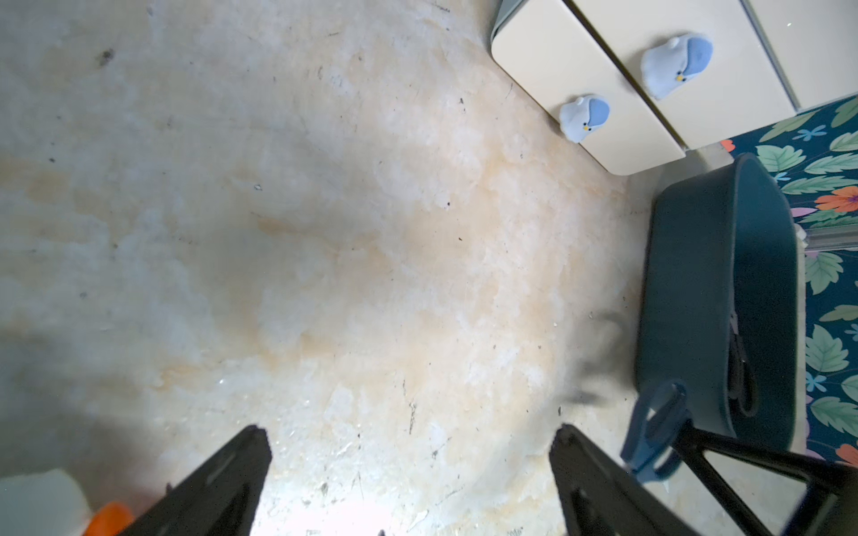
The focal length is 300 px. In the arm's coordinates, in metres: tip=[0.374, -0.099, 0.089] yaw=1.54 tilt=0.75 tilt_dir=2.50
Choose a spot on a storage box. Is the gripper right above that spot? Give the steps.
Storage box: at (696, 278)
Spot straight below the gripper: (351, 388)
Offset right in the image ≈ 0.268 m
Offset up in the image ≈ 0.060 m
Image right, in the arm's axes = (cos(yaw), sin(yaw)) = (cos(1.54), sin(1.54)) = (0.031, 1.000)
Image up, in the arm's axes = (-sin(yaw), cos(yaw)) = (-1.000, 0.031)
Move = offset right * image right + offset up * image up = 0.268 * (0.031, 1.000) + 0.060 * (-1.000, 0.031) = (-0.052, 0.270) m
Target = tip + move = (0.374, -0.099) + (-0.052, 0.270) = (0.322, 0.171) m
Distance to move = sqrt((-0.052)^2 + 0.270^2) = 0.275 m
Lined up (within 0.02 m)? 0.275 >= 0.02, so no
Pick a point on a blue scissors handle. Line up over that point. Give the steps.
Blue scissors handle: at (654, 432)
Spot straight below the gripper: (351, 388)
Offset right in the image ≈ 0.178 m
Offset up in the image ≈ -0.035 m
Image right, in the arm's axes = (cos(yaw), sin(yaw)) = (cos(1.54), sin(1.54)) = (0.031, 1.000)
Image up, in the arm's axes = (-sin(yaw), cos(yaw)) = (-1.000, 0.031)
Move = offset right * image right + offset up * image up = 0.178 * (0.031, 1.000) + (-0.035) * (-1.000, 0.031) = (0.041, 0.177) m
Target = tip + move = (0.374, -0.099) + (0.041, 0.177) = (0.415, 0.078) m
Distance to move = sqrt(0.041^2 + 0.177^2) = 0.182 m
Already lined up (within 0.02 m)? 0.182 >= 0.02, so no
